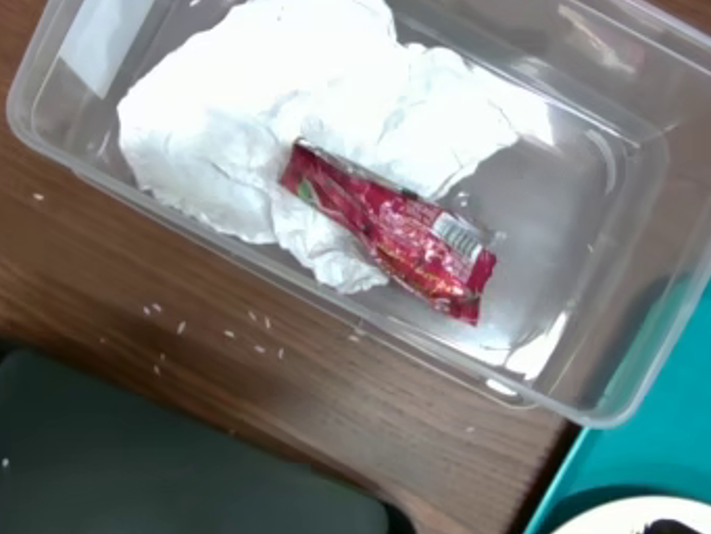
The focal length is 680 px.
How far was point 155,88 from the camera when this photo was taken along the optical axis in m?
0.38

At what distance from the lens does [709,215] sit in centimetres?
32.6

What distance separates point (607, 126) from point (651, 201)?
0.05 metres

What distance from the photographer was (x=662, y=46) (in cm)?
33.8

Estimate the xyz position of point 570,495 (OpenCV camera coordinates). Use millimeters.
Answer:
(128, 136, 404)

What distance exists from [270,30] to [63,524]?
310 millimetres

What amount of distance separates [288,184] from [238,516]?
0.638 feet

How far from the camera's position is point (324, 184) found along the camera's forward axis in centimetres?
37.3

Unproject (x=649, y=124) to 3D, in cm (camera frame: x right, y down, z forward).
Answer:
(17.0, -8.2, 40.9)

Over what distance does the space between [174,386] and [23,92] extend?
181mm

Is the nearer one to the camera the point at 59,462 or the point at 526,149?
the point at 59,462

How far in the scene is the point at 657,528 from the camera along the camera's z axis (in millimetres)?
91

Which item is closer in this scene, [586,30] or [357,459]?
[586,30]

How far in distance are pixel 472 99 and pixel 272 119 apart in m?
0.12

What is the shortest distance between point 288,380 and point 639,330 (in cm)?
19.2

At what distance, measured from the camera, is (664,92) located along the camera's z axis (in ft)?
1.23

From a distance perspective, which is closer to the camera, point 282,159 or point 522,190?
point 282,159

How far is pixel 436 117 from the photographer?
1.288 ft

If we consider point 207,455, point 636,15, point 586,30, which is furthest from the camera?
point 207,455

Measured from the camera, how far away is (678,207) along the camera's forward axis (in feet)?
1.21

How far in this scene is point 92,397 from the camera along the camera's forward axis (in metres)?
0.39

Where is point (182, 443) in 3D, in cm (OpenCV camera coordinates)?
(-10.2, 10.4, 38.8)

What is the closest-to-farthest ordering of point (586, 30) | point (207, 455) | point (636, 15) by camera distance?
point (636, 15) → point (586, 30) → point (207, 455)
